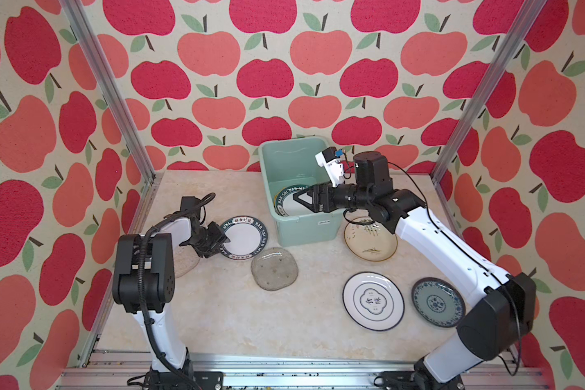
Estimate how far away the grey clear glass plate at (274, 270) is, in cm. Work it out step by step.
Real size ≈ 15.1 cm
Endpoints: (257, 253), (290, 286)
Size in pixels = √((290 - 257)² + (286 - 253)²) = 47 px
Focal length ≈ 300 px
Distance from the camera = focal length × real size / size in pixels = 300 × 15.1 / 47 = 96.4 cm
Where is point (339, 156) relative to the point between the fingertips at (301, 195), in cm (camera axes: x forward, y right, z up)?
-6.5, 8.5, 9.0
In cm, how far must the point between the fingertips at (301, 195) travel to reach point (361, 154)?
19.2
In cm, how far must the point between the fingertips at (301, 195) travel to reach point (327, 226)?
22.4
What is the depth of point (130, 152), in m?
1.142
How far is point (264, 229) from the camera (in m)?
1.047
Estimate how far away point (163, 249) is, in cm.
54.2
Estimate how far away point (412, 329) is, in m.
0.850
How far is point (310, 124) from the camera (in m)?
1.107
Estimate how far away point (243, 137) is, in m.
1.144
